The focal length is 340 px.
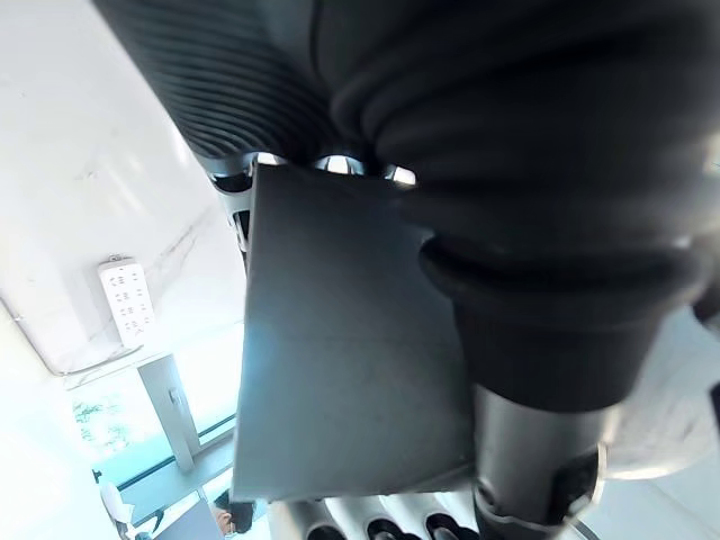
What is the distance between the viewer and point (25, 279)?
557 millimetres

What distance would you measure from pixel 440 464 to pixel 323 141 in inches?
3.27

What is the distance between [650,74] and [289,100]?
0.197ft

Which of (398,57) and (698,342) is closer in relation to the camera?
(398,57)

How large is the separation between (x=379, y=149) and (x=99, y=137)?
2.040 feet

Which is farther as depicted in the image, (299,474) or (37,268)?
(37,268)

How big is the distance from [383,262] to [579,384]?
0.146 feet

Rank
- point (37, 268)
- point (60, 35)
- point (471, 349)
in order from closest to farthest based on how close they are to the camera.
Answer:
point (471, 349)
point (60, 35)
point (37, 268)

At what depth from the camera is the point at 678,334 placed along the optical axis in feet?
0.261

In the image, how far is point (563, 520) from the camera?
2.84 inches

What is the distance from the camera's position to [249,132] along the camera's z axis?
8.0 centimetres

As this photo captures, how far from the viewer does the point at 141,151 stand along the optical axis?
551 millimetres

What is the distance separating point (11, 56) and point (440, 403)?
621 millimetres

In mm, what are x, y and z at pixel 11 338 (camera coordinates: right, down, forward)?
(-637, 103, 601)

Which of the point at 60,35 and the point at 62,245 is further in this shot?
the point at 62,245

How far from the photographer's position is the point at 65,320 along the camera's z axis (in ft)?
2.105

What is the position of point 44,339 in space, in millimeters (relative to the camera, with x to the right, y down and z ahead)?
(-612, 111, 640)

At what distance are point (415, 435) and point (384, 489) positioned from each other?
1.7 cm

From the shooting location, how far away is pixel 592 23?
0.137 ft

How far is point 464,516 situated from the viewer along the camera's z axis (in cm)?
12.5

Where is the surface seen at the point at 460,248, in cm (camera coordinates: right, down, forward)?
(1.6, -0.6, 6.1)

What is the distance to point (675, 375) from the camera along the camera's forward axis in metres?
0.082

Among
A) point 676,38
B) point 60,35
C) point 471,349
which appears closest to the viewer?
point 676,38
